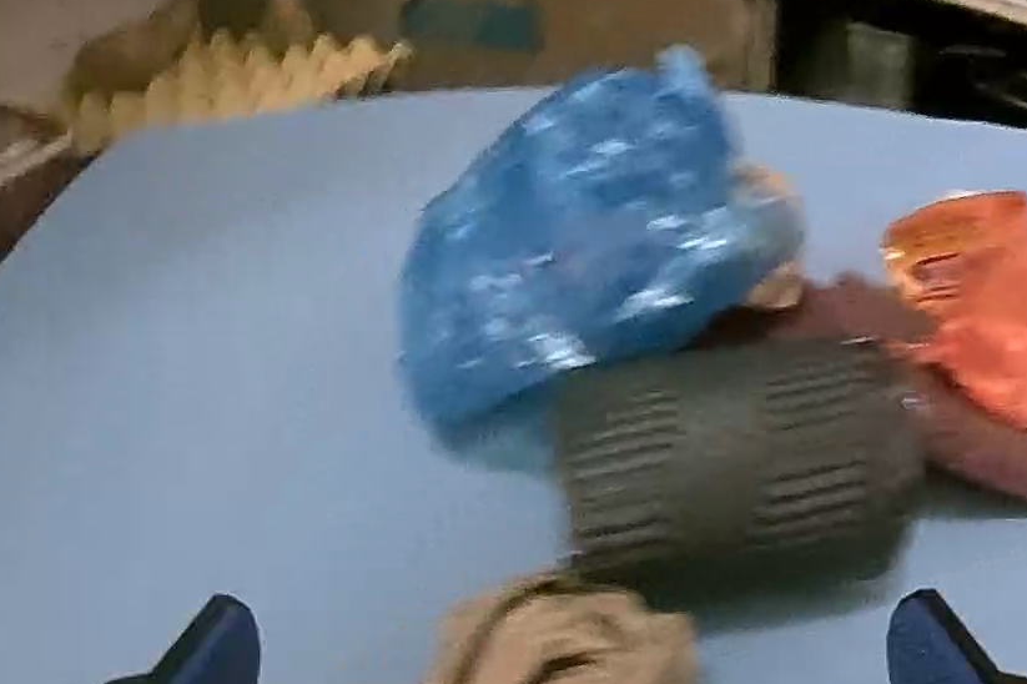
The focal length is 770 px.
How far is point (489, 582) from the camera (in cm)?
17.6
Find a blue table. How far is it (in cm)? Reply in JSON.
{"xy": [169, 449], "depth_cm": 20.7}
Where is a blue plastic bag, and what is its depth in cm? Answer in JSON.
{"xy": [579, 251], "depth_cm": 16.1}
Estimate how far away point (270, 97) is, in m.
0.592
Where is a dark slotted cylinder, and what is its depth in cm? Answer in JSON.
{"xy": [741, 462], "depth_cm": 14.0}
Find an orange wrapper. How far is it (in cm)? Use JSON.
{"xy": [992, 300], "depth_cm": 17.7}
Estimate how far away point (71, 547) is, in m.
0.176
